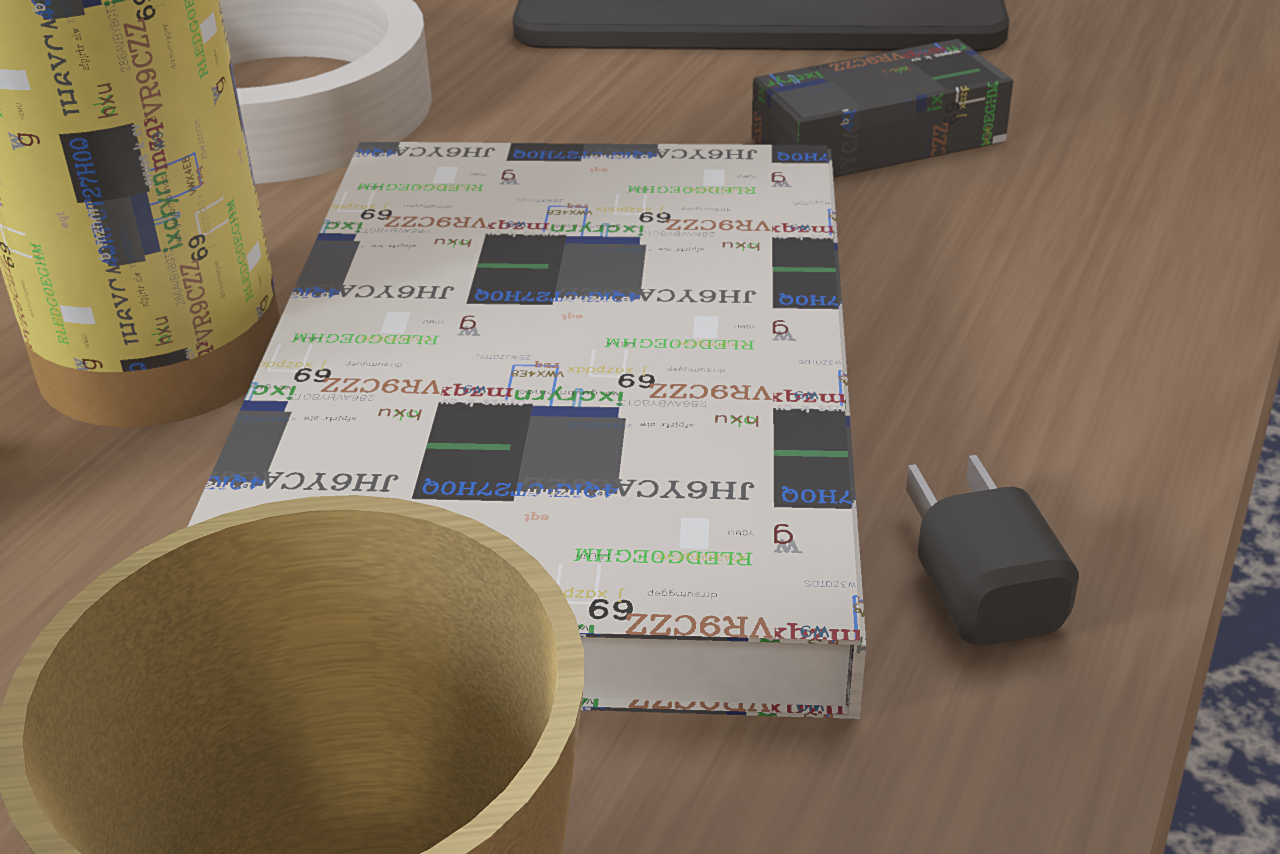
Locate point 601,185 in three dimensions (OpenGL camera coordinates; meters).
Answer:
(-0.010, 0.060, -0.394)

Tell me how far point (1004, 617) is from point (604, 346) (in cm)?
10.4

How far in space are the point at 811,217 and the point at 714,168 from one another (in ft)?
0.112

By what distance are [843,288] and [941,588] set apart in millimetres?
117

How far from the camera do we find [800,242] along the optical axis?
370 millimetres

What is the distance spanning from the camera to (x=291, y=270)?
40.2 cm

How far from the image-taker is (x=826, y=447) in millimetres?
307

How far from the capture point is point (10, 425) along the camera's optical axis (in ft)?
1.154

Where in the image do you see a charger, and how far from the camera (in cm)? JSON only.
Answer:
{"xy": [993, 559], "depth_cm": 28.1}

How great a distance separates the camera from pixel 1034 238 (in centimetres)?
40.6

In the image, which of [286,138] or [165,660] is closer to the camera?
[165,660]

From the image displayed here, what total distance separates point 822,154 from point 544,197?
0.240 ft

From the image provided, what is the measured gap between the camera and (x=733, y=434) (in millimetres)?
311

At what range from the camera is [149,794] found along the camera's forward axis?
8.14 inches

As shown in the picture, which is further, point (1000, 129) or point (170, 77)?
point (1000, 129)

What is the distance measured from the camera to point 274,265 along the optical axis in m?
0.404

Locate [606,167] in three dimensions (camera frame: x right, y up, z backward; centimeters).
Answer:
(-0.9, 6.6, -40.2)
